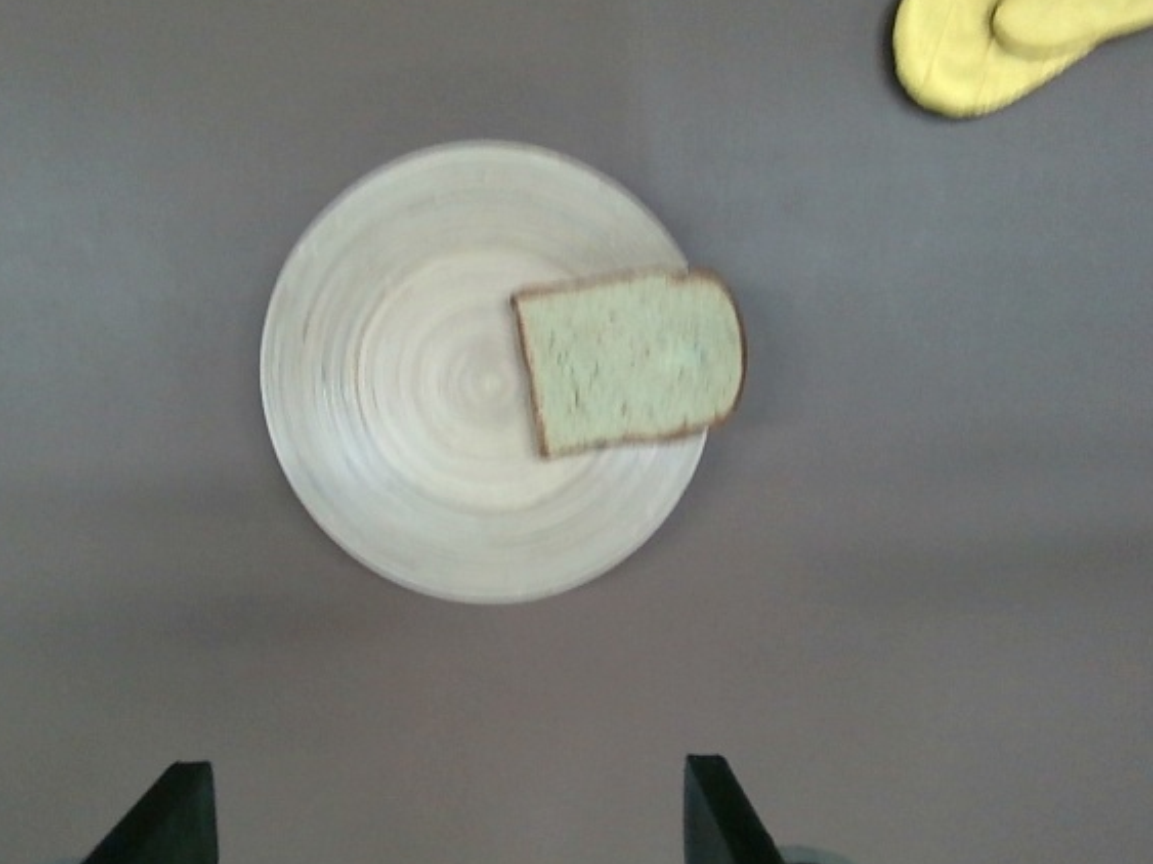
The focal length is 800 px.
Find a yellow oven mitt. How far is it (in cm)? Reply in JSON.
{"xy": [1008, 35], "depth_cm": 49.1}
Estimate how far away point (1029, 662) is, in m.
0.588
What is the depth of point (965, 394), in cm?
55.5
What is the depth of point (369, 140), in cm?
54.0
